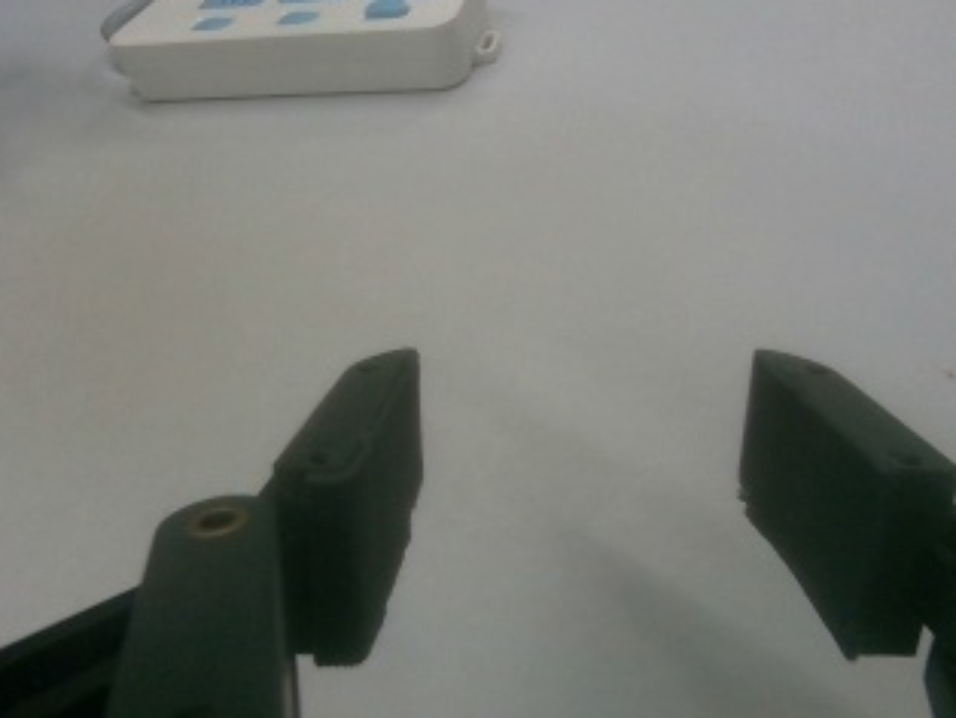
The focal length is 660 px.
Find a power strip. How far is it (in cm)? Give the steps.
Location: (305, 41)
Edges: (108, 44), (497, 44)
Apparent size = 497 - 108 = 389 px
True size ~ 17.7 cm
Distance from the camera = focal length * true size / apparent size = 660 * 17.7 / 389 = 30.0 cm
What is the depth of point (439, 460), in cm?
16.5
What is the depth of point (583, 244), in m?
0.212
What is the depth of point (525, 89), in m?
0.281
